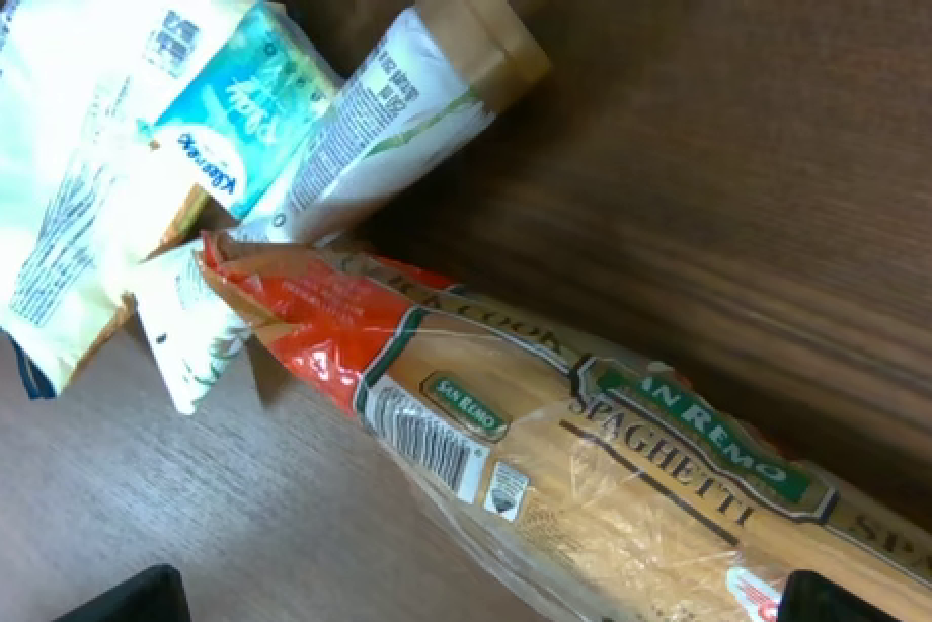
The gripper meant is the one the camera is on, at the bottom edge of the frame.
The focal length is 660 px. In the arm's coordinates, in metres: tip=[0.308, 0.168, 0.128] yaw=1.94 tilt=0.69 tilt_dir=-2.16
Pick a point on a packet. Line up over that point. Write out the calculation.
Packet: at (614, 497)
Spot straight below the gripper: (620, 533)
Gap right in the picture ≈ -0.002 m
Gap up in the picture ≈ 0.009 m
Picture right, in the arm's axes = (cos(yaw), sin(yaw)) = (cos(1.94), sin(1.94)) = (-0.361, 0.933)
Picture up, in the arm's axes = (-sin(yaw), cos(yaw)) = (-0.933, -0.361)
Move = gap right × picture right + gap up × picture up = -0.002 × (-0.361, 0.933) + 0.009 × (-0.933, -0.361) = (-0.008, -0.005) m
New position = tip + move = (0.308, 0.168) + (-0.008, -0.005) = (0.300, 0.163) m
Distance to move = √((-0.008)² + (-0.005)²) = 0.009 m
Already lined up (within 0.02 m)? 0.009 < 0.02, so yes
